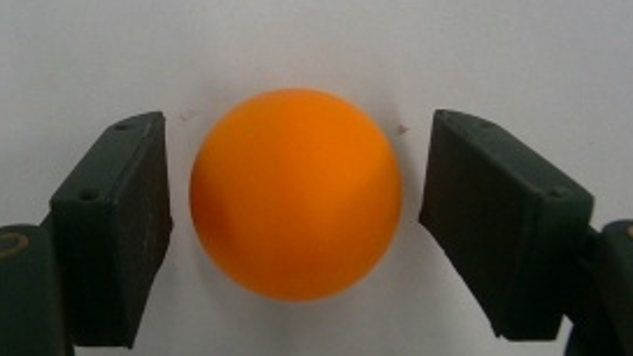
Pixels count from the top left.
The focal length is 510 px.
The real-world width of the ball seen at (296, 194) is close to 3.7 centimetres.
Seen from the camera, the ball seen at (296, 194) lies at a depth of 8.1 centimetres.
